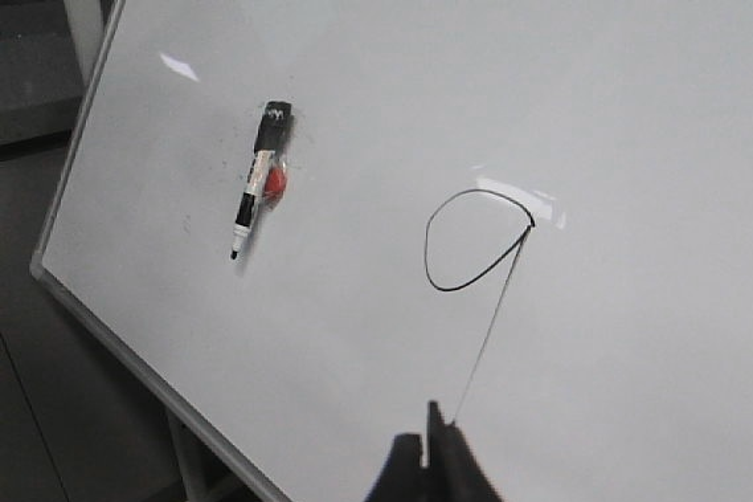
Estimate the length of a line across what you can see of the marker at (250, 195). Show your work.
True size ≈ 14.4 cm
Edges: (230, 258), (282, 102)
Apparent size = √((282 − 230)² + (258 − 102)²) = 164 px
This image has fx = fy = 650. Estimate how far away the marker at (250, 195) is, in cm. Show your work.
Depth = focal length × true size ÷ apparent size = 650 × 14.4 ÷ 164 = 57.1 cm
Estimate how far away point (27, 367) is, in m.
0.94
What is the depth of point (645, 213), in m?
0.39
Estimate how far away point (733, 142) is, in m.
0.37
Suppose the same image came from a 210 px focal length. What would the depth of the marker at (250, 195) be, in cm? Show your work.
Depth = focal length × true size ÷ apparent size = 210 × 14.4 ÷ 164 = 18.4 cm
